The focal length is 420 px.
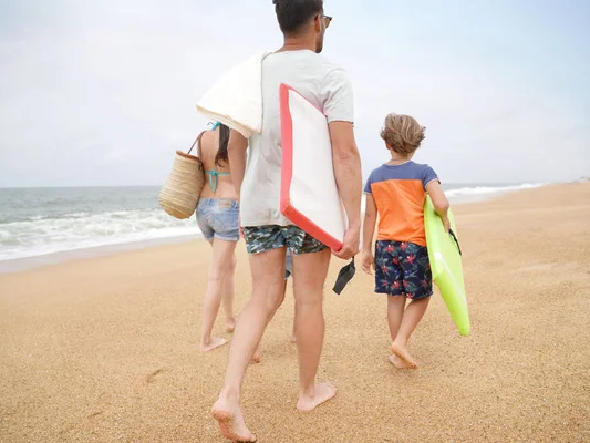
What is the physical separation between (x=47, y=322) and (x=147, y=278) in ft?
5.31

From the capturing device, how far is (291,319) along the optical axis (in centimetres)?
345

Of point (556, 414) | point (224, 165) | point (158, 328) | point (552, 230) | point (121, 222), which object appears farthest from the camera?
point (121, 222)

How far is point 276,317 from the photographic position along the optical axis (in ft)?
11.5

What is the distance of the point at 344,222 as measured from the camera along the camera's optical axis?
182cm

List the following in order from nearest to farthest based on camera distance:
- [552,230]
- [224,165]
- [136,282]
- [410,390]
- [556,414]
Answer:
[556,414], [410,390], [224,165], [136,282], [552,230]

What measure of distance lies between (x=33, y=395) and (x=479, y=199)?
18.6m

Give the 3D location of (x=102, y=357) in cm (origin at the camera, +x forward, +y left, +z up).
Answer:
(285, 132, -93)

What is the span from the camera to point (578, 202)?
1215 cm

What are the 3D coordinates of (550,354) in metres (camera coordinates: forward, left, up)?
(2.38, -1.47, -0.77)

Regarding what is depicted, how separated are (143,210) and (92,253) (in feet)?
36.9

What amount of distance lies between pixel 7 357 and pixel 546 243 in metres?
5.78

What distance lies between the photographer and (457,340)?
9.06 ft

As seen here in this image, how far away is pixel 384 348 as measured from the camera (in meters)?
2.74

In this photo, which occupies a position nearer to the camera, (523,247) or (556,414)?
(556,414)

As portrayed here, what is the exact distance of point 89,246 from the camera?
8.58 meters

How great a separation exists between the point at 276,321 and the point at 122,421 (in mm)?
1545

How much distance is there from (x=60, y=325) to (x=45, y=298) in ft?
3.57

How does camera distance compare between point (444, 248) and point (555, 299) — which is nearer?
point (444, 248)

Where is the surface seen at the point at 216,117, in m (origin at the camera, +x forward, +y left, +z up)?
(1.72, 0.33, 0.43)

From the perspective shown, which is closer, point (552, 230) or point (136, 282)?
point (136, 282)

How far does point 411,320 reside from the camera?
2.40 meters

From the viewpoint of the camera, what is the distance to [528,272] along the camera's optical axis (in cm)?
412
